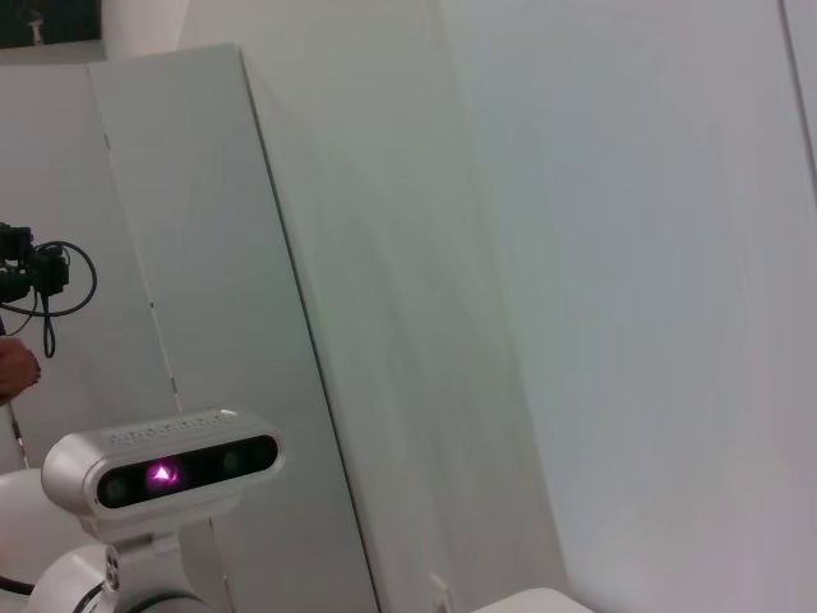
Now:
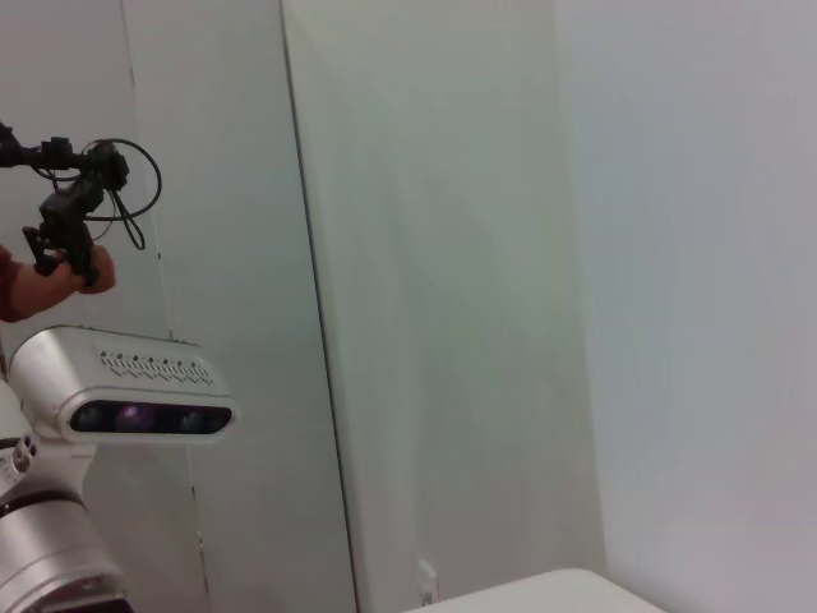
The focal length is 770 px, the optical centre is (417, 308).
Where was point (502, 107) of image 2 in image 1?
[447, 155]
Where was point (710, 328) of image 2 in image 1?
[618, 376]
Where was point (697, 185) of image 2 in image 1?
[591, 254]
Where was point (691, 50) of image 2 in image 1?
[570, 139]
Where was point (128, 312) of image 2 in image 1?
[131, 368]
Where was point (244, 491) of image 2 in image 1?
[261, 523]
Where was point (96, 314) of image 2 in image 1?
[101, 374]
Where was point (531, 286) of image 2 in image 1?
[493, 318]
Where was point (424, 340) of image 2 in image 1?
[408, 369]
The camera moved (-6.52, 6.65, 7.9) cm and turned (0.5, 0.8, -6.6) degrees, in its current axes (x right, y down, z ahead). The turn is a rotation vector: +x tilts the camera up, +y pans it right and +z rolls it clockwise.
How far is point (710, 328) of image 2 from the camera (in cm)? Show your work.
In image 1: (618, 376)
Lens distortion: small
With the camera's turn undone = (618, 376) rotated by (-0.5, -0.8, 6.6) degrees = (597, 405)
Parallax in x = 597 - 710 = -113 px
Pixels from centre = 597 - 417 = 180 px
Depth = (focal length × move right - pixels from centre × move ahead) / parallax = (770 × (-6.52) - 180 × 7.9) / (-113) = (-5020.4 - 1422) / (-113) = -6442.4 / (-113) = 57.0 cm
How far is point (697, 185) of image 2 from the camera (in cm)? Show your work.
In image 1: (591, 254)
Lens distortion: small
With the camera's turn undone = (591, 254) rotated by (-0.5, -0.8, 6.6) degrees = (584, 281)
Parallax in x = 584 - 697 = -113 px
Pixels from centre = 584 - 417 = 167 px
Depth = (focal length × move right - pixels from centre × move ahead) / parallax = (770 × (-6.52) - 167 × 7.9) / (-113) = (-5020.4 - 1319.3) / (-113) = -6339.7 / (-113) = 56.1 cm
